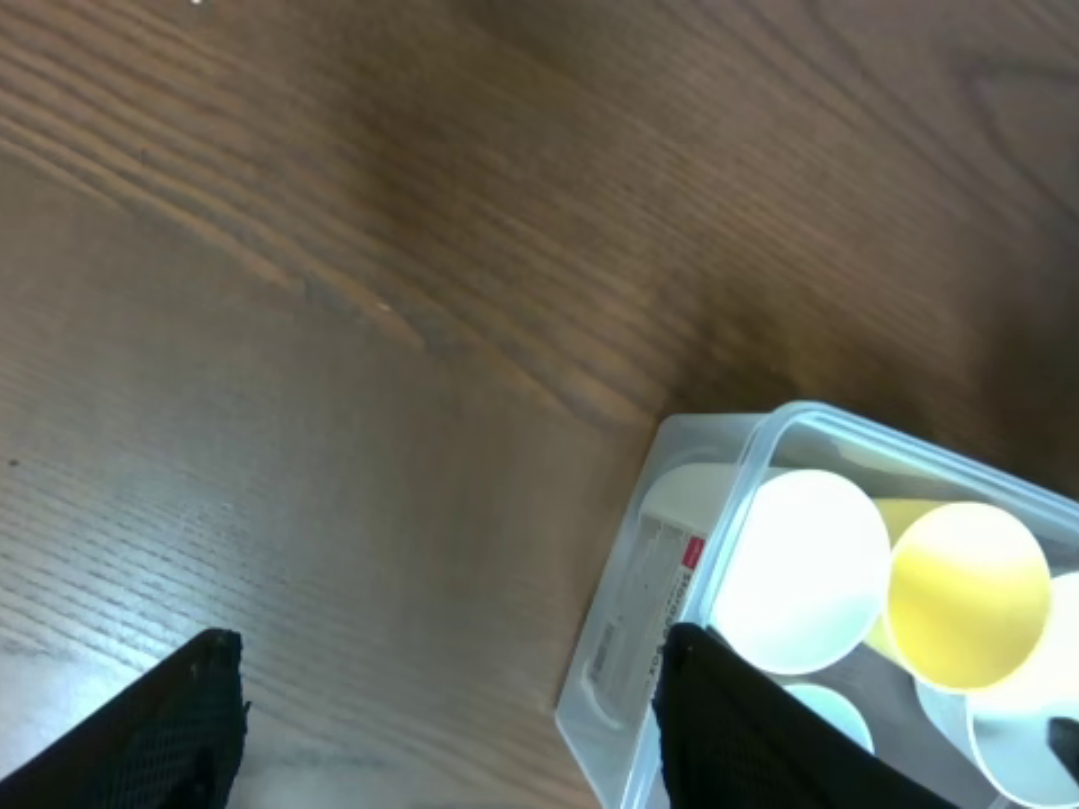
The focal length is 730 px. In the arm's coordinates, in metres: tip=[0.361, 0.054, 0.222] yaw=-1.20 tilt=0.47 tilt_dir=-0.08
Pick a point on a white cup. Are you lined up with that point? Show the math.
White cup: pixel (805, 576)
Going straight down, the gripper lands at: (317, 463)
Gap right in the image ≈ 0.178 m
Gap up in the image ≈ -0.036 m
Image right, in the arm's axes = (cos(yaw), sin(yaw)) = (cos(-1.20), sin(-1.20)) = (0.362, -0.932)
Image up, in the arm's axes = (-sin(yaw), cos(yaw)) = (0.932, 0.362)
Move = gap right × image right + gap up × image up = 0.178 × (0.362, -0.932) + (-0.036) × (0.932, 0.362) = (0.031, -0.179) m
Goal = tip + move = (0.361, 0.054) + (0.031, -0.179) = (0.392, -0.125) m
Distance to move = √(0.031² + (-0.179)²) = 0.182 m
Lined up (within 0.02 m)? 0.182 ≥ 0.02, so no
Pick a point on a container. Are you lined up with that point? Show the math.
Container: pixel (727, 450)
Going straight down, the gripper lands at: (317, 463)
Gap right in the image ≈ 0.153 m
Gap up in the image ≈ 0.012 m
Image right, in the arm's axes = (cos(yaw), sin(yaw)) = (cos(-1.20), sin(-1.20)) = (0.362, -0.932)
Image up, in the arm's axes = (-sin(yaw), cos(yaw)) = (0.932, 0.362)
Move = gap right × image right + gap up × image up = 0.153 × (0.362, -0.932) + 0.012 × (0.932, 0.362) = (0.067, -0.138) m
Goal = tip + move = (0.361, 0.054) + (0.067, -0.138) = (0.428, -0.084) m
Distance to move = √(0.067² + (-0.138)²) = 0.153 m
Lined up (within 0.02 m)? 0.153 ≥ 0.02, so no
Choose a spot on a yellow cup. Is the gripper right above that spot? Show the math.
Yellow cup: pixel (960, 621)
Going straight down, the gripper lands at: (317, 463)
Gap right in the image ≈ 0.258 m
Gap up in the image ≈ -0.060 m
Image right, in the arm's axes = (cos(yaw), sin(yaw)) = (cos(-1.20), sin(-1.20)) = (0.362, -0.932)
Image up, in the arm's axes = (-sin(yaw), cos(yaw)) = (0.932, 0.362)
Move = gap right × image right + gap up × image up = 0.258 × (0.362, -0.932) + (-0.060) × (0.932, 0.362) = (0.037, -0.262) m
Goal = tip + move = (0.361, 0.054) + (0.037, -0.262) = (0.398, -0.208) m
Distance to move = √(0.037² + (-0.262)²) = 0.265 m
Lined up (within 0.02 m)? 0.265 ≥ 0.02, so no
